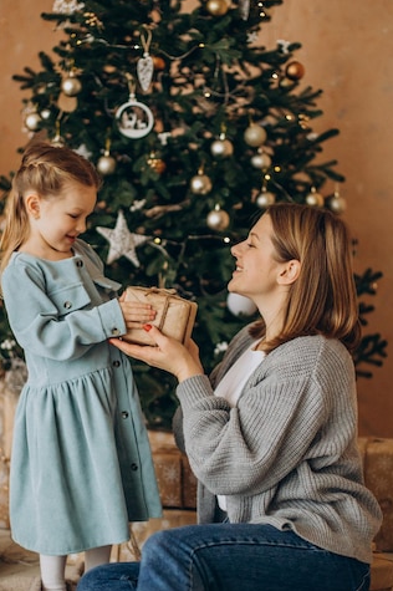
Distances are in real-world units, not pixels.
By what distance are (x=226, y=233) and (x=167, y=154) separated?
353 mm

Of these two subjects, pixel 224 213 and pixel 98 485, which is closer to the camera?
pixel 98 485

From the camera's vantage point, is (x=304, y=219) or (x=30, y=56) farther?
(x=30, y=56)

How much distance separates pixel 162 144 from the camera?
3099mm

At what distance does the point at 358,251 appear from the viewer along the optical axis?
4.44 metres

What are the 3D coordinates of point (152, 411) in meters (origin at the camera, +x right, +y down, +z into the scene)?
(-0.15, 0.40, 3.19)

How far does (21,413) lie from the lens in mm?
2381

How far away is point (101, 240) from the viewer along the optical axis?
123 inches

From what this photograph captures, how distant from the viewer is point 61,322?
7.38ft

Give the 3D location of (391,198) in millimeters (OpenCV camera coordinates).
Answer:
(930, -463, 4335)

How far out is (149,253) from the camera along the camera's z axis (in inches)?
125

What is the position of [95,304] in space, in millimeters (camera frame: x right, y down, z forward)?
(-267, 23, 2409)

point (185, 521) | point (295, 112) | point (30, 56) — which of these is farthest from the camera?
point (30, 56)

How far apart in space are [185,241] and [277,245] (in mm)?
1136

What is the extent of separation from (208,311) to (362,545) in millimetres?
1294

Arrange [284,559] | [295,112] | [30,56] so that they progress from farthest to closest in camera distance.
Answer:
[30,56] → [295,112] → [284,559]

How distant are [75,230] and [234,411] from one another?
0.70m

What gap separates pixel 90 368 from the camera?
2338 mm

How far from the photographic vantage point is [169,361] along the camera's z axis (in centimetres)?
210

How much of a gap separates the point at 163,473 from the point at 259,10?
1.66 meters

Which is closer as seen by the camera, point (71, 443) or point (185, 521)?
point (71, 443)

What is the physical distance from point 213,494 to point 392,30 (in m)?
2.84

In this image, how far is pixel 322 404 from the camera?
1.89 m
